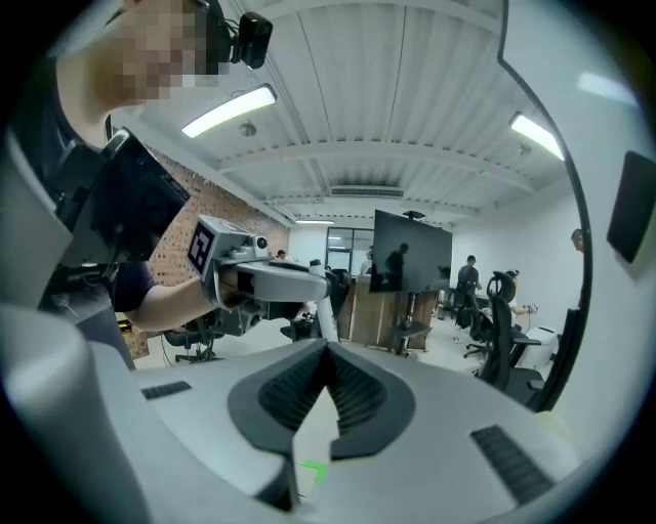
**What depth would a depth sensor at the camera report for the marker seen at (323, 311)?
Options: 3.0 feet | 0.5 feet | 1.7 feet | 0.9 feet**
0.5 feet

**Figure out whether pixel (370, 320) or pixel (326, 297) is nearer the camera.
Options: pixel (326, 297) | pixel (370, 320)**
pixel (326, 297)

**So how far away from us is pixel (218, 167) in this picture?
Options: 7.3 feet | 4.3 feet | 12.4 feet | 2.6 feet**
7.3 feet

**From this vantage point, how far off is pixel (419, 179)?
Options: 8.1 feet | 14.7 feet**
8.1 feet

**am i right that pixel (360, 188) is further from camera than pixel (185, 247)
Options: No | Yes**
Yes

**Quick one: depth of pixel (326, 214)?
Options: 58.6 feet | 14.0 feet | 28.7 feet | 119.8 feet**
14.0 feet

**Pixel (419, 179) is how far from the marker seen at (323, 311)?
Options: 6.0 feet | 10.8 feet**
10.8 feet

